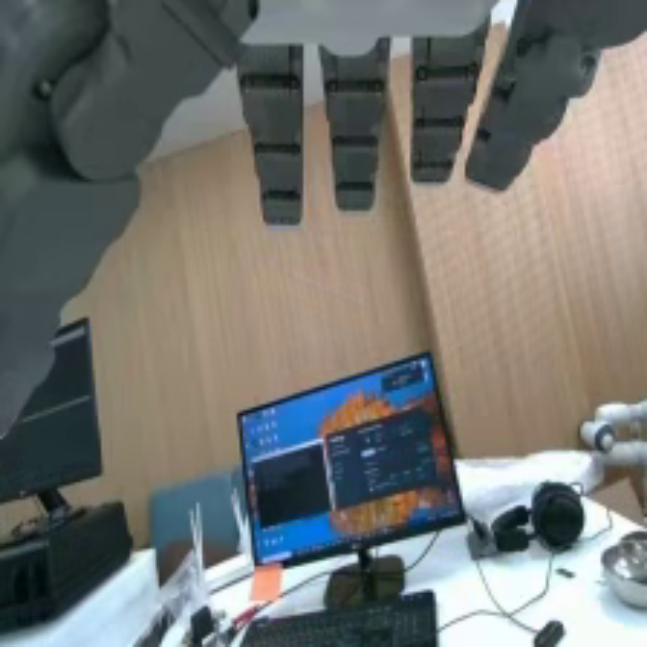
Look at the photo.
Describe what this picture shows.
A tilted view past grey robot fingers shows a white desk with a monitor, a keyboard, headphones and metal bowls in front of wood-panelled walls.

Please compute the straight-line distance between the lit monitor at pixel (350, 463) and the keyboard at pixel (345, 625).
0.28 m

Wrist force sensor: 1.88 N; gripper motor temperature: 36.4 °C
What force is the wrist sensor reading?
The wrist force sensor reads 1.88 N.

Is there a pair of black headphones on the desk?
Yes, black headphones are on the desk.

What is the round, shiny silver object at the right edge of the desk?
It looks like a metal bowl, possibly stacked with another.

